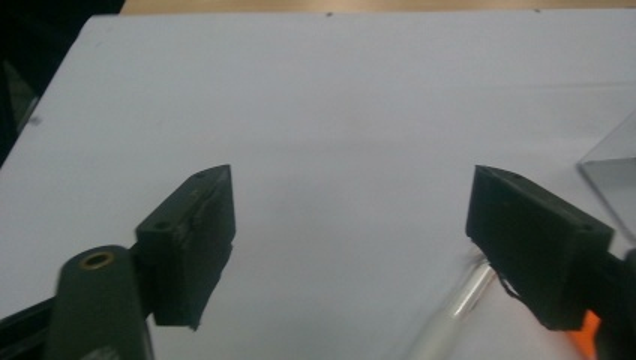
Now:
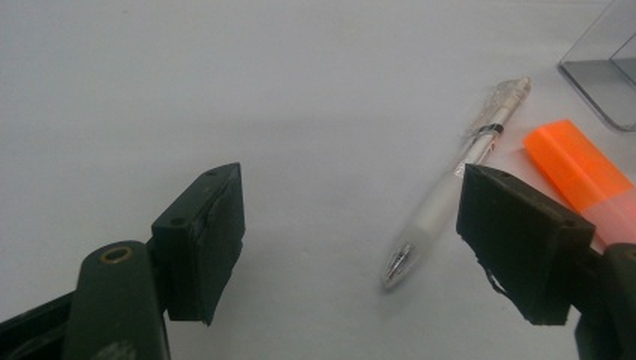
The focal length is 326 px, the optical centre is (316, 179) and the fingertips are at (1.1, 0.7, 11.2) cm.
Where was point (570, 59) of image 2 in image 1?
[593, 158]
